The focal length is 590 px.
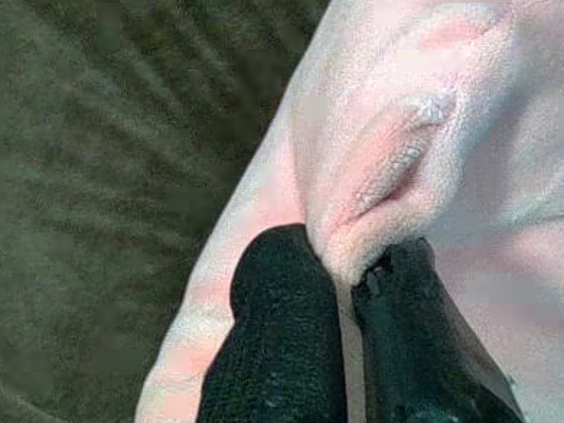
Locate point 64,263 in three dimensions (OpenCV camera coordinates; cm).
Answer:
(-18.6, 4.5, 50.3)

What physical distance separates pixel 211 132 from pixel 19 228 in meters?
0.18

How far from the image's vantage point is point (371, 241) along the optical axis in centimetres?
7.7

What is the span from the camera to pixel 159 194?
0.54 metres

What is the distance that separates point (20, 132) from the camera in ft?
1.61

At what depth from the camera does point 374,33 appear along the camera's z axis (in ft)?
0.33

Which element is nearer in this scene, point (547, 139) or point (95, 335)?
point (547, 139)

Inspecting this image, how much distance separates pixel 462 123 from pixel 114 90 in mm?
466

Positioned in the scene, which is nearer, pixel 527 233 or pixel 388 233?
pixel 388 233

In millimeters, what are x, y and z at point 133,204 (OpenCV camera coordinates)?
(-134, -6, 532)

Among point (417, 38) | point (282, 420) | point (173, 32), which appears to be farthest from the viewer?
point (173, 32)

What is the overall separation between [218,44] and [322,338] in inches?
17.82

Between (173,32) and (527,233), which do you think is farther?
(173,32)

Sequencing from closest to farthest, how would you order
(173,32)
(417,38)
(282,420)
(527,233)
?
(282,420)
(417,38)
(527,233)
(173,32)

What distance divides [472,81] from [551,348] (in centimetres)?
6.4

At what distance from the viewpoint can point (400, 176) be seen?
0.08 m

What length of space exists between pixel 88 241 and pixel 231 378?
1.569ft

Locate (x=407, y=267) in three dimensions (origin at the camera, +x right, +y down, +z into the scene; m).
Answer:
(0.016, 0.007, 0.074)

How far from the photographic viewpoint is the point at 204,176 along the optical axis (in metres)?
0.56

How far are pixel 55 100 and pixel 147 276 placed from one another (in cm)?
17.5

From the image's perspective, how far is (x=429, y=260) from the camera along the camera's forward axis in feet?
0.25

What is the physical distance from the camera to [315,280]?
2.91 inches

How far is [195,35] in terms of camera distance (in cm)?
48.6
